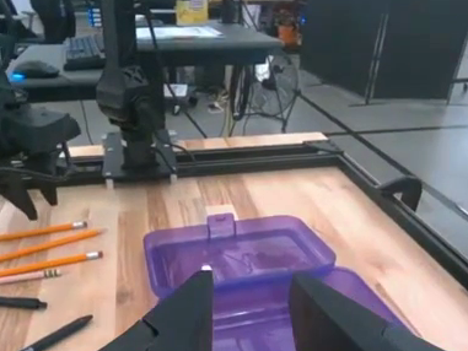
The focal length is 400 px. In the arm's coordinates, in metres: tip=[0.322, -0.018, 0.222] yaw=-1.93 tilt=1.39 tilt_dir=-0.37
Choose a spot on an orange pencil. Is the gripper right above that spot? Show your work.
Orange pencil: pixel (32, 268)
Where the gripper would land: below the image
Offset right in the image ≈ -0.224 m
Offset up in the image ≈ 0.299 m
Image right, in the arm's axes = (cos(yaw), sin(yaw)) = (cos(-1.93), sin(-1.93)) = (-0.352, -0.936)
Image up, in the arm's axes = (-sin(yaw), cos(yaw)) = (0.936, -0.352)
Move = offset right × image right + offset up × image up = -0.224 × (-0.352, -0.936) + 0.299 × (0.936, -0.352) = (0.359, 0.104) m
Target = tip + move = (0.322, -0.018) + (0.359, 0.104) = (0.681, 0.086) m
Length of the move = √(0.359² + 0.104²) = 0.374 m
Lined up (within 0.02 m)? 0.374 ≥ 0.02, so no
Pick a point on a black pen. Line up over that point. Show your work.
Black pen: pixel (73, 327)
Where the gripper would land: below the image
Offset right in the image ≈ -0.145 m
Offset up in the image ≈ 0.204 m
Image right, in the arm's axes = (cos(yaw), sin(yaw)) = (cos(-1.93), sin(-1.93)) = (-0.352, -0.936)
Image up, in the arm's axes = (-sin(yaw), cos(yaw)) = (0.936, -0.352)
Move = offset right × image right + offset up × image up = -0.145 × (-0.352, -0.936) + 0.204 × (0.936, -0.352) = (0.242, 0.064) m
Target = tip + move = (0.322, -0.018) + (0.242, 0.064) = (0.564, 0.046) m
Length of the move = √(0.242² + 0.064²) = 0.250 m
Lined up before moving (within 0.02 m)? 0.250 ≥ 0.02, so no
